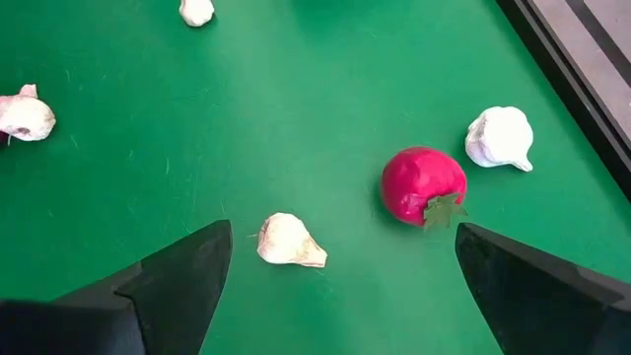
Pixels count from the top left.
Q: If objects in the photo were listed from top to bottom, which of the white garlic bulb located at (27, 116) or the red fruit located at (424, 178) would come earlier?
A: the white garlic bulb
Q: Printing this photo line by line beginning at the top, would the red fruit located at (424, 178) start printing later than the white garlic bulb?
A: yes
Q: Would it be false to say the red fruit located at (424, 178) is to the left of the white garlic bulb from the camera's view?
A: yes
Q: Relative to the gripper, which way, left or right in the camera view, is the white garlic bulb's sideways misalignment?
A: left
